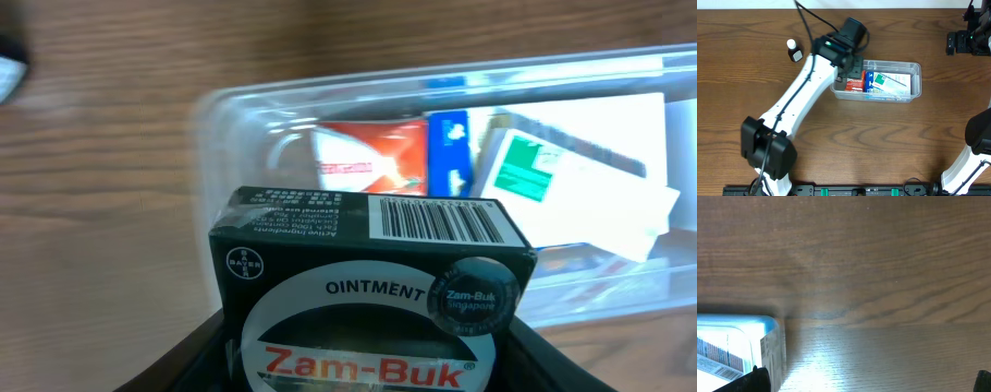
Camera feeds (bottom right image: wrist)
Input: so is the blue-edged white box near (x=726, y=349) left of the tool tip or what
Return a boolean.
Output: True
